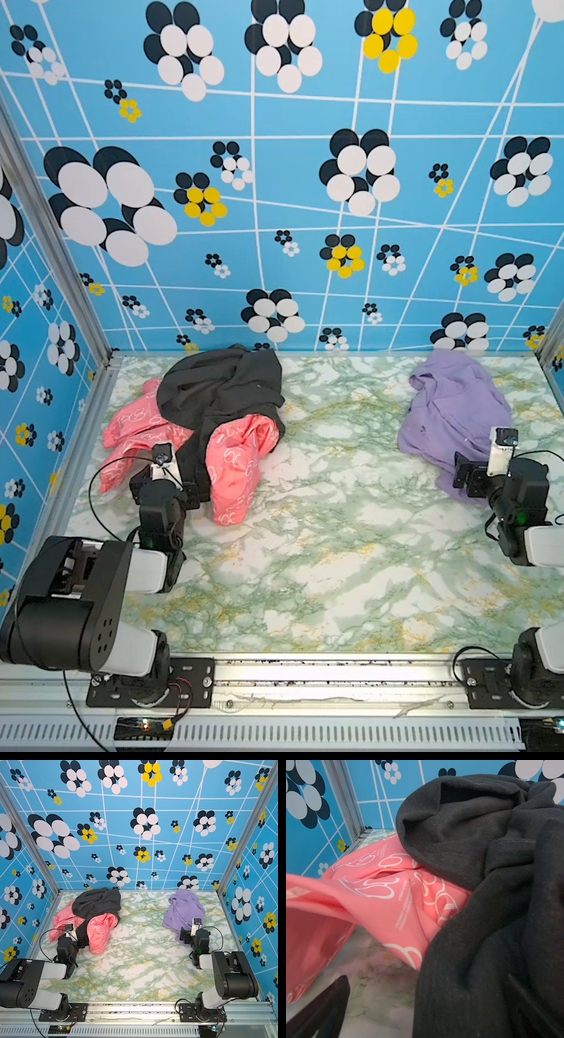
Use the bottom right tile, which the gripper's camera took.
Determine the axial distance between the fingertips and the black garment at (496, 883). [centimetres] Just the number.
6.0
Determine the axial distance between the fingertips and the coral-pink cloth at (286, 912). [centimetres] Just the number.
1.6
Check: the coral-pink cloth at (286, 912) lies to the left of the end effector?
Yes.
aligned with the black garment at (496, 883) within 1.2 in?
No.
